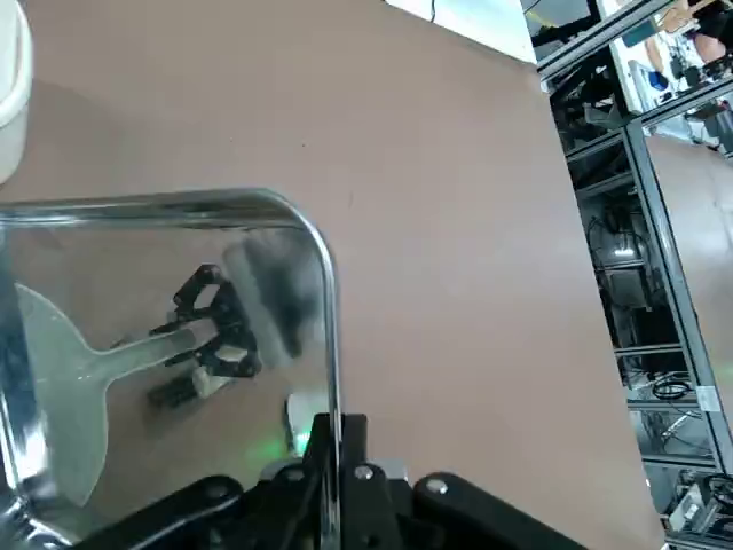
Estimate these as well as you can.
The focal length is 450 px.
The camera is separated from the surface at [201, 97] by 20.3 inches.
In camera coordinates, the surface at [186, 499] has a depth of 3.9 inches.
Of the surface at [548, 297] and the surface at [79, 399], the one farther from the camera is the surface at [548, 297].
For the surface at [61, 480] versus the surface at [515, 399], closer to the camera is the surface at [61, 480].
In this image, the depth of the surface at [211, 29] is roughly 21.4 inches.
